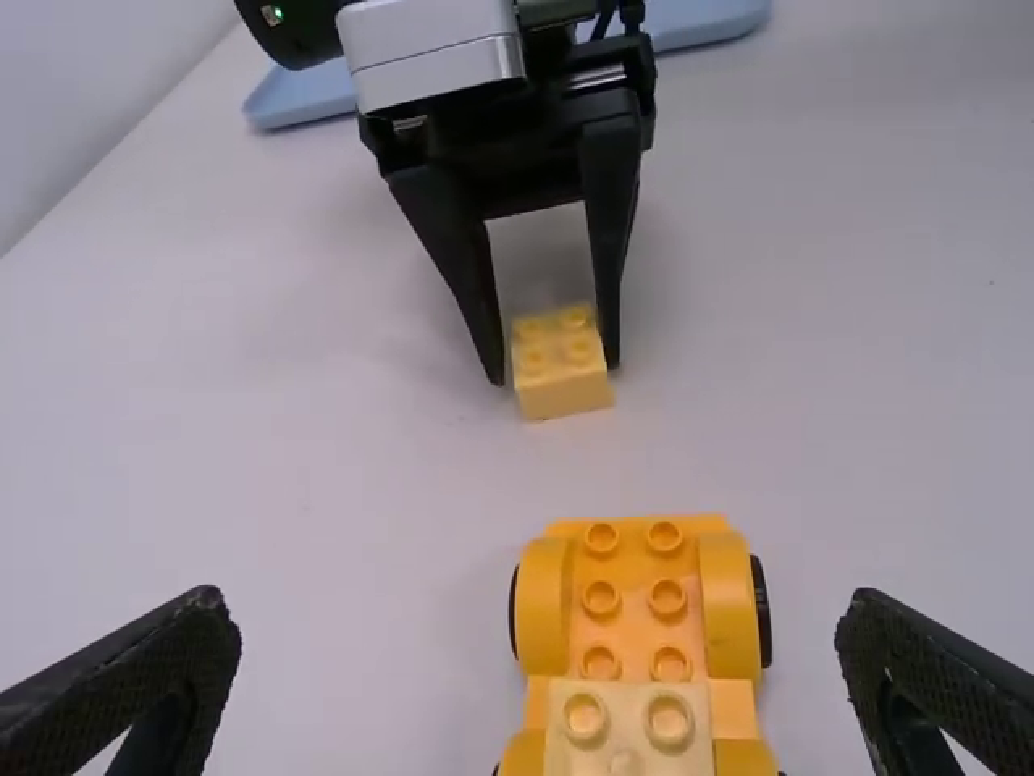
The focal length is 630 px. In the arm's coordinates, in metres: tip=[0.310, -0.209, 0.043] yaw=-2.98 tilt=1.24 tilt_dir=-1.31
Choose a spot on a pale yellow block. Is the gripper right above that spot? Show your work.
Pale yellow block: pixel (627, 733)
Where the gripper would land: (593, 710)
Offset right in the picture: about 0.006 m
Offset up in the picture: about -0.003 m
Picture right, in the arm's axes = (cos(yaw), sin(yaw)) = (cos(-2.98), sin(-2.98)) = (-0.987, -0.161)
Picture up, in the arm's axes = (-sin(yaw), cos(yaw)) = (0.161, -0.987)
Move = offset right * picture right + offset up * picture up = 0.006 * (-0.987, -0.161) + (-0.003) * (0.161, -0.987) = (-0.006, 0.002) m
Goal = tip + move = (0.310, -0.209) + (-0.006, 0.002) = (0.304, -0.207) m
Length of the move = sqrt((-0.006)^2 + 0.002^2) = 0.006 m
Lined up (within 0.02 m)? 0.006 < 0.02, so yes
